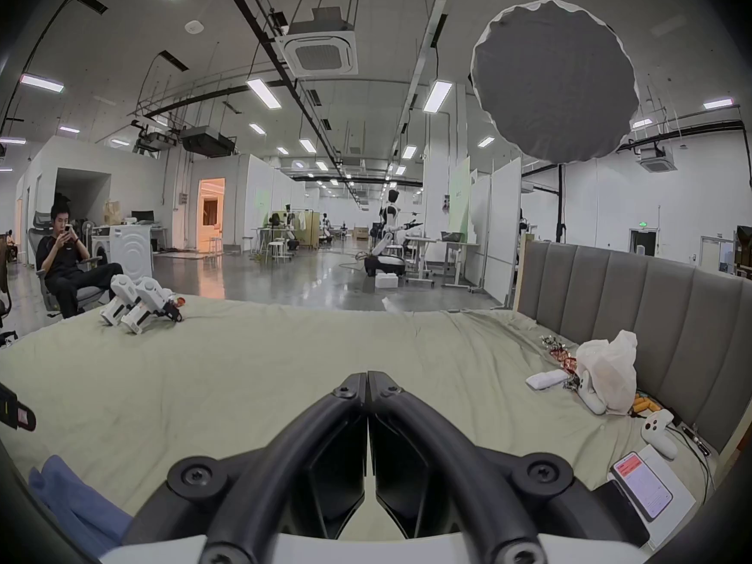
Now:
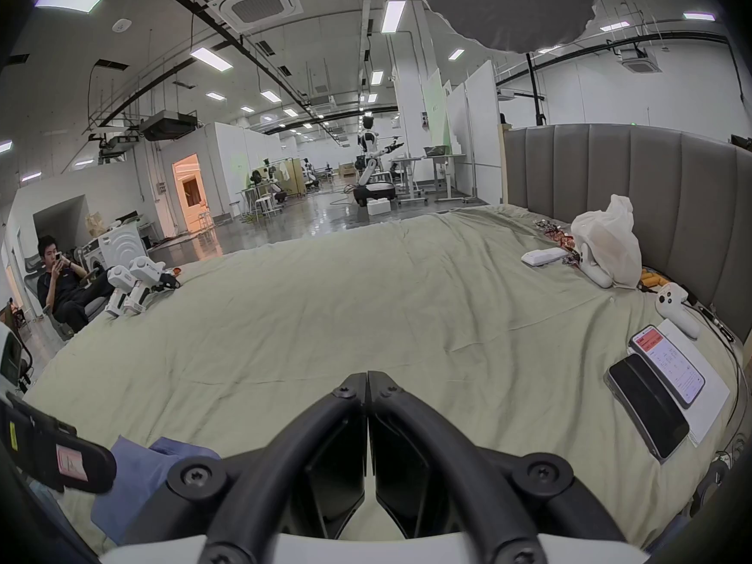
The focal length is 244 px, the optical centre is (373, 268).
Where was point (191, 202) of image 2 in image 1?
[206, 222]
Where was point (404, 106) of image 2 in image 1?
[428, 184]
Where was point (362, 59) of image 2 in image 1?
[399, 131]
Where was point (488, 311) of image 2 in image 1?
[490, 434]
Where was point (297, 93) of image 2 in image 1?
[332, 148]
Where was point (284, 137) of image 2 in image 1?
[310, 187]
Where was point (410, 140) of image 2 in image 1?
[428, 221]
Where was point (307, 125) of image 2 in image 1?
[334, 181]
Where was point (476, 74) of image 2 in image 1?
[504, 168]
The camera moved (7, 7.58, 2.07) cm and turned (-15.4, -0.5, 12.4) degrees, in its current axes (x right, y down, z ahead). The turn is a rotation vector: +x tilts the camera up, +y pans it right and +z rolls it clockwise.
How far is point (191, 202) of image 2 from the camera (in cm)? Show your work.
Same point in image 1: (206, 222)
Lens distortion: too large to triangulate
Depth by eye: about 583.1 cm
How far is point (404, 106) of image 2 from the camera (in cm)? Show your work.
Same point in image 1: (428, 184)
Lens distortion: too large to triangulate
Depth by eye: about 487.6 cm
